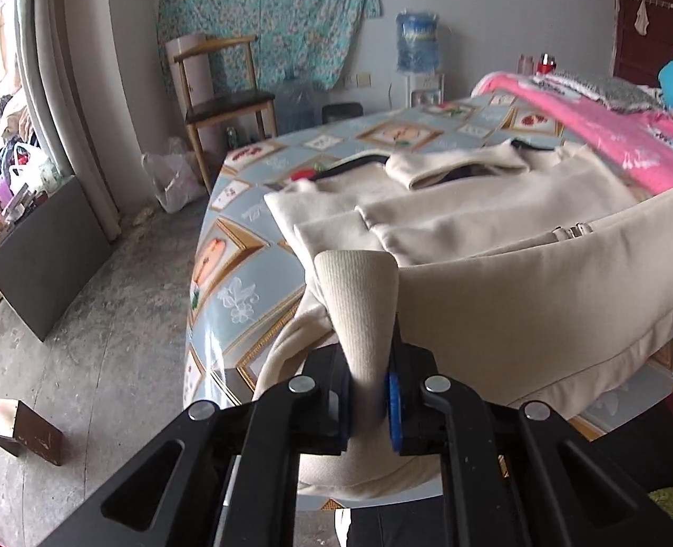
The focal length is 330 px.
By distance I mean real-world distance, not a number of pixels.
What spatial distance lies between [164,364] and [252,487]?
0.935 meters

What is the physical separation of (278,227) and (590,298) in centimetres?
32.2

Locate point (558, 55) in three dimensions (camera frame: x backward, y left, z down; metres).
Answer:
(-1.698, -1.755, -1.733)

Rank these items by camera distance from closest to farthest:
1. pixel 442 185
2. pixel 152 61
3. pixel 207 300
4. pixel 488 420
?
pixel 488 420
pixel 207 300
pixel 442 185
pixel 152 61

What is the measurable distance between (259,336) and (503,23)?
2.507 metres

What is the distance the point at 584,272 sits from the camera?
0.137 metres

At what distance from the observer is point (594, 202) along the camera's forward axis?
307mm

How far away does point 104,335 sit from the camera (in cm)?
90.5

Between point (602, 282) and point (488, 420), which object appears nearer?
point (488, 420)

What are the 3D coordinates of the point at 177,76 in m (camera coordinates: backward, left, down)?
(-1.389, 0.916, -1.045)

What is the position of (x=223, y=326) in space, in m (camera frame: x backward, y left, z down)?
(-0.277, 0.101, 0.049)

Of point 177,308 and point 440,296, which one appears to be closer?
point 440,296

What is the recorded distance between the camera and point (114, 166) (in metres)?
1.351

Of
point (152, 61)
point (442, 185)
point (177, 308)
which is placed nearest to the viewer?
point (442, 185)

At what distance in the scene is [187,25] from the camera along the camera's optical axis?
1.362 metres

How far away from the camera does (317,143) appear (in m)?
0.568

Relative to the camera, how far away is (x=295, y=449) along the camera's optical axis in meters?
0.066

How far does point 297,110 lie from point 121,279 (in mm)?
1318

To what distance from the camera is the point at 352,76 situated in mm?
1787

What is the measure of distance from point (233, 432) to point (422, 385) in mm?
50

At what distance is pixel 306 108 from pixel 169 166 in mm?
844

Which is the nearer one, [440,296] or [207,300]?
[440,296]

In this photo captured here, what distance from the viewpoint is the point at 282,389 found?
0.260ft
